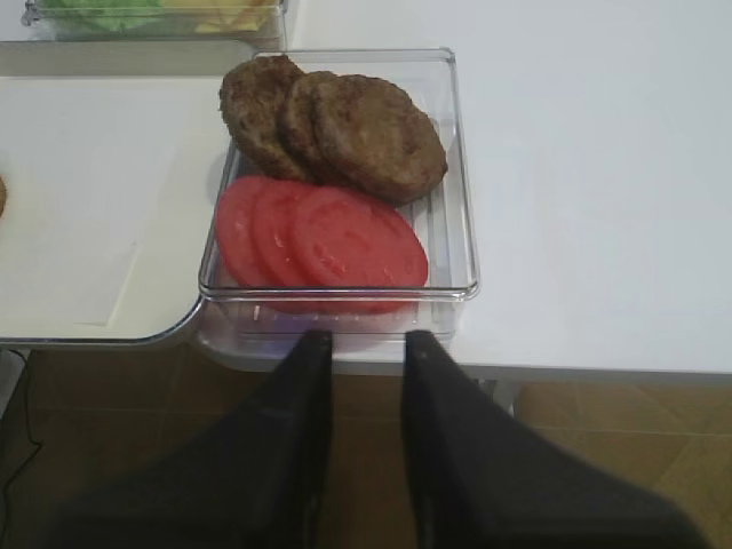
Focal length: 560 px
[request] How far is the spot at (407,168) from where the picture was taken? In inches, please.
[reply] 12.6
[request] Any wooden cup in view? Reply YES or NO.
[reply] NO
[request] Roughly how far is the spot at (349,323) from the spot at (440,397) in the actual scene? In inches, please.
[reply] 8.0
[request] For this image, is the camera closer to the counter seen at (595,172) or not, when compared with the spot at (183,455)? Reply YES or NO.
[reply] NO
